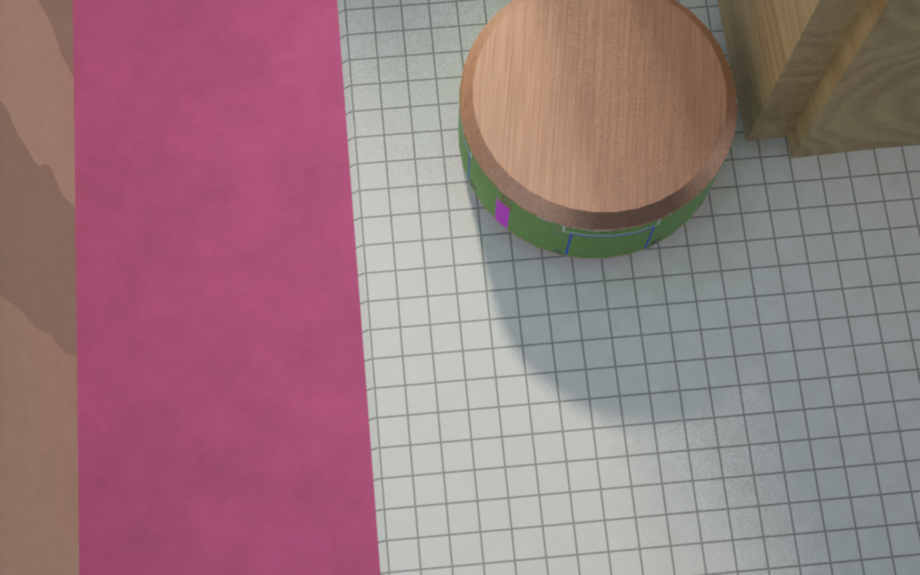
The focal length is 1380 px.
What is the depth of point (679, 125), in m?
0.414
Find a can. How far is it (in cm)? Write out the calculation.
Location: (594, 121)
Endpoints: (458, 129), (734, 129)
Apparent size = 734 - 458 = 276 px
Actual size: about 8.3 cm
Distance from the camera = focal length * actual size / apparent size = 1380 * 8.3 / 276 = 41.5 cm
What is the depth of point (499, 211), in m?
0.427
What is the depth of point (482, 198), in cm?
43.3
